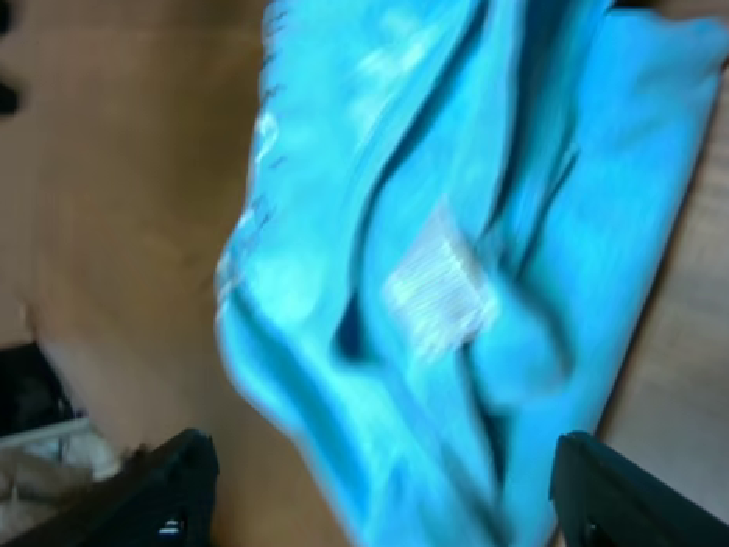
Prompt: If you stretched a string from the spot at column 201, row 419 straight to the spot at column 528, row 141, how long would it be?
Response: About 33.5 cm.

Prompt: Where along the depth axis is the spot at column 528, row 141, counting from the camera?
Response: About 14.8 cm.

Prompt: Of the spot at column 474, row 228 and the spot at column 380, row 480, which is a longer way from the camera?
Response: The spot at column 380, row 480.

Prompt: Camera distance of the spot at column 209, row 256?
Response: About 37.1 cm.

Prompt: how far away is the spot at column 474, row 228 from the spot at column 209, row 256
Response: About 26.2 cm.

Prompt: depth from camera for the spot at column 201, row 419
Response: About 39.2 cm.

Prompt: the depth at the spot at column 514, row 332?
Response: About 15.5 cm.

